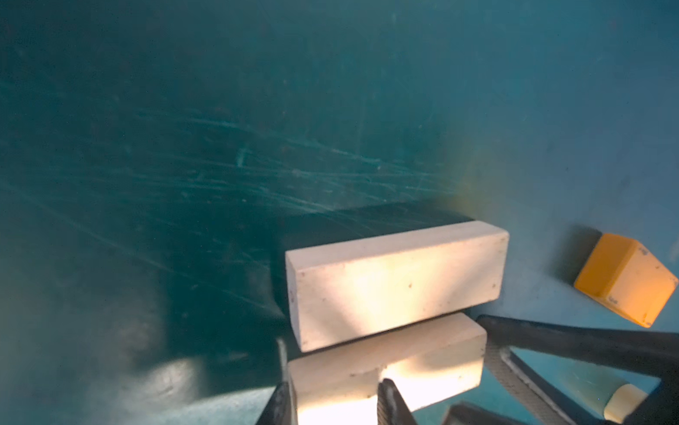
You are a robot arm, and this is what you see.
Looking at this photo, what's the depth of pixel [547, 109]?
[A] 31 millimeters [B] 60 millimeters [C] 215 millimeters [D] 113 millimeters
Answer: [D] 113 millimeters
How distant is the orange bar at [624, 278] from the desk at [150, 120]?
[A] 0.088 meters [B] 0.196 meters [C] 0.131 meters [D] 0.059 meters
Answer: [B] 0.196 meters
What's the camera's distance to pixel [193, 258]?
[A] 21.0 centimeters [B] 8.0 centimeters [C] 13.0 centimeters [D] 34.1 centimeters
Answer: [B] 8.0 centimeters
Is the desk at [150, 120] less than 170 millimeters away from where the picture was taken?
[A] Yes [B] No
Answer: [A] Yes
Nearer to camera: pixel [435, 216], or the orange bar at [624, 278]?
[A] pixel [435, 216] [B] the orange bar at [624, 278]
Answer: [A] pixel [435, 216]
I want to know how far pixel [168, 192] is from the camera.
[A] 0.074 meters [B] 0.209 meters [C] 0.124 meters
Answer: [A] 0.074 meters
